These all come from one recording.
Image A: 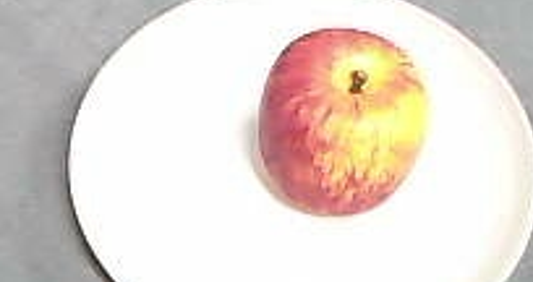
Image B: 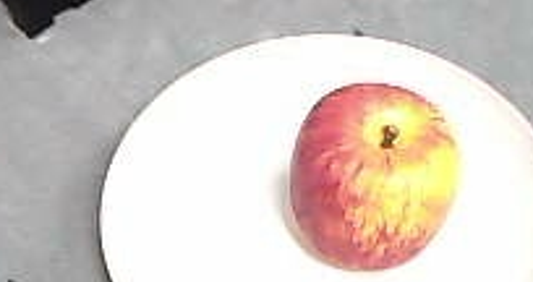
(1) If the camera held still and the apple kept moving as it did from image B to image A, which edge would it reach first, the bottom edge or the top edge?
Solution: The top edge.
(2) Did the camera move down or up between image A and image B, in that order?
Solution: Up.
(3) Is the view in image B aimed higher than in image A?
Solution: Yes.
